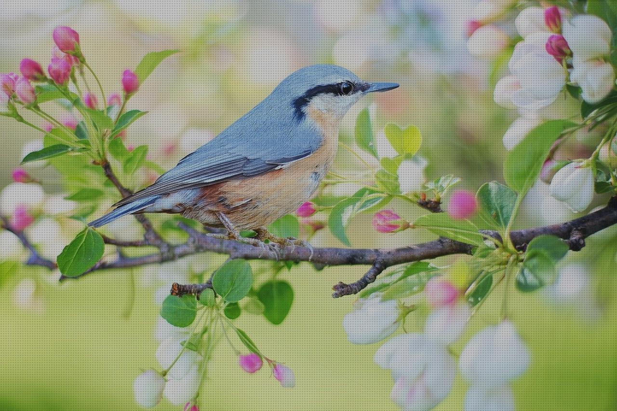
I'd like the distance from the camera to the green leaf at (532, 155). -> about 12.9 in
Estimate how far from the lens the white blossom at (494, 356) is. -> about 12.3 in
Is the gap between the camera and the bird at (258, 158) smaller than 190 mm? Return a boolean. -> false
